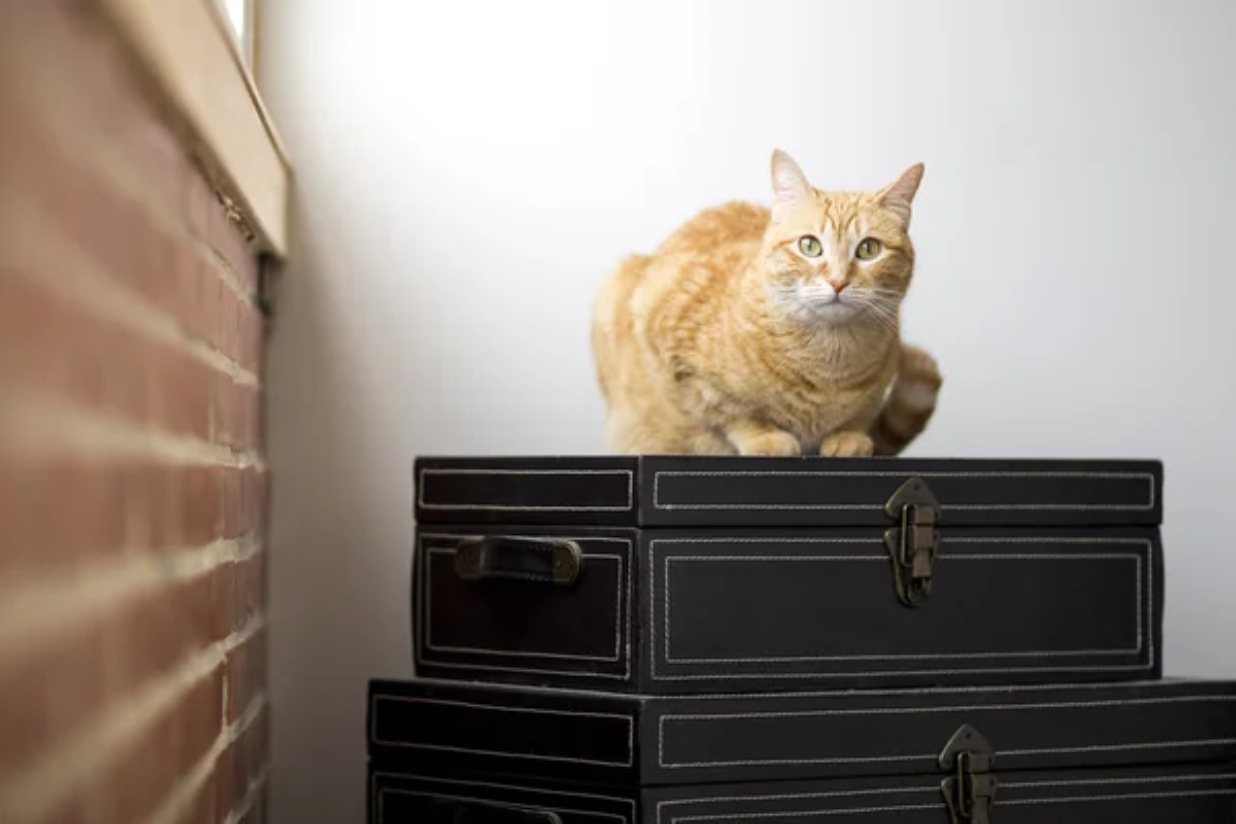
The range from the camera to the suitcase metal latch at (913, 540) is 167 cm.
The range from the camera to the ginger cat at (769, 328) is 171 cm.
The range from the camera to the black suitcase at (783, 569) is 164 cm.
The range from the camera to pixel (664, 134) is 207 cm.
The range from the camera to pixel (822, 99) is 210 cm.
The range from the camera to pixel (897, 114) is 211 cm.
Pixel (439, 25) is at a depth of 203 cm.
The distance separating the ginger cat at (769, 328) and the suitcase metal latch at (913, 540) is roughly 18 cm.
